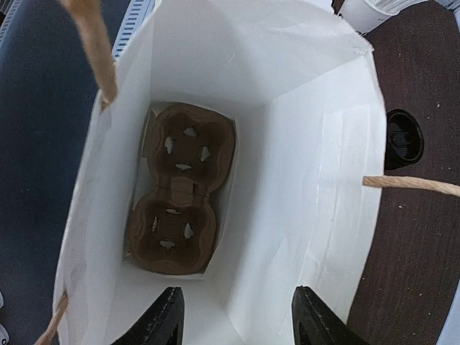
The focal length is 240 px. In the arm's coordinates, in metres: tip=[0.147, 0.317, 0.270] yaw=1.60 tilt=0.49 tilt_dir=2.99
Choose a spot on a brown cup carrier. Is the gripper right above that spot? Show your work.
Brown cup carrier: pixel (189, 144)
Where the gripper would land: (220, 221)
Gap right in the picture ≈ -0.040 m
Gap up in the picture ≈ 0.107 m
Picture right, in the arm's axes = (cos(yaw), sin(yaw)) = (cos(1.60), sin(1.60)) = (-0.029, 1.000)
Picture up, in the arm's axes = (-sin(yaw), cos(yaw)) = (-1.000, -0.029)
Move = gap right * picture right + gap up * picture up = -0.040 * (-0.029, 1.000) + 0.107 * (-1.000, -0.029) = (-0.106, -0.043) m
Goal = tip + move = (0.147, 0.317) + (-0.106, -0.043) = (0.041, 0.274) m
Length of the move = sqrt((-0.106)^2 + (-0.043)^2) = 0.114 m
Lined up (within 0.02 m)? 0.114 >= 0.02, so no
